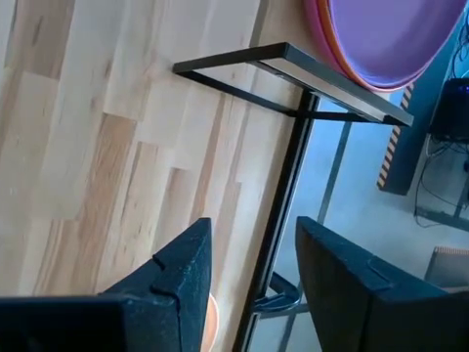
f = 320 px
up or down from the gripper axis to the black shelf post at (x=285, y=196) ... Down
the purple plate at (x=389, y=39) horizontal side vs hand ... Right
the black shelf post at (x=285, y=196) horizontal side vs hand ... Right
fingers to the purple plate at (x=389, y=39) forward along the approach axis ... 0.234 metres
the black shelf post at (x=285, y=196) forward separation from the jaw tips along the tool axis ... 0.358 metres
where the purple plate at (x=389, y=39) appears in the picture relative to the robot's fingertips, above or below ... Above
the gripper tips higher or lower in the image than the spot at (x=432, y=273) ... Higher
